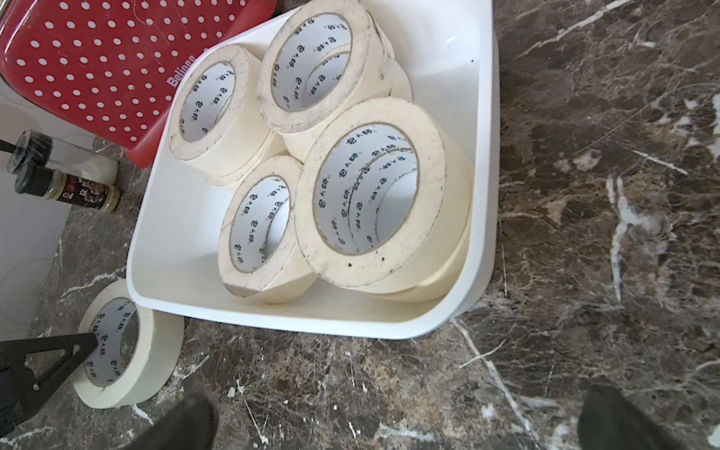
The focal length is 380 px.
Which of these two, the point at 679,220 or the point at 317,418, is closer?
the point at 679,220

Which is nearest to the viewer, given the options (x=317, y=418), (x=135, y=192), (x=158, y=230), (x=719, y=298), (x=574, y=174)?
(x=719, y=298)

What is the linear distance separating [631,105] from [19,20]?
54.0 centimetres

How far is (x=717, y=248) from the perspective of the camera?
0.605 ft

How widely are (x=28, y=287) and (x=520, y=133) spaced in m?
0.84

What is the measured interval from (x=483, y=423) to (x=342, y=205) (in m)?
0.16

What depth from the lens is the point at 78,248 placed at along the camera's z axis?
651 millimetres

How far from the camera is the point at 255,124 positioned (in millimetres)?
355

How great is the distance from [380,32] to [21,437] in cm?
68.2

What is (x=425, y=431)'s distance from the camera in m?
0.26

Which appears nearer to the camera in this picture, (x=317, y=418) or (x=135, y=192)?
(x=317, y=418)

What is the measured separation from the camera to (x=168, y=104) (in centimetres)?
49.1

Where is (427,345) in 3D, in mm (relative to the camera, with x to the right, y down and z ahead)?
(49, 77, 270)

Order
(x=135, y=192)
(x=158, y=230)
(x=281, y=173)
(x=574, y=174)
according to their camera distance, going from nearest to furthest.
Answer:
1. (x=574, y=174)
2. (x=281, y=173)
3. (x=158, y=230)
4. (x=135, y=192)

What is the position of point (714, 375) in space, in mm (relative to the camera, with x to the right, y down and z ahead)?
(176, 70, 177)

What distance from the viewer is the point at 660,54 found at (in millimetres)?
218

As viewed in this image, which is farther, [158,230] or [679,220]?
[158,230]

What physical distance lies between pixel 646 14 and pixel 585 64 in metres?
0.05

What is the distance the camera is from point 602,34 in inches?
9.54

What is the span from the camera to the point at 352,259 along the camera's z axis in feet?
0.75

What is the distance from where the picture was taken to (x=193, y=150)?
0.36 meters

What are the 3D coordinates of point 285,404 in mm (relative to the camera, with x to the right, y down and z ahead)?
(-58, 135, 331)

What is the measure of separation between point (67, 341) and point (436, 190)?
0.41m
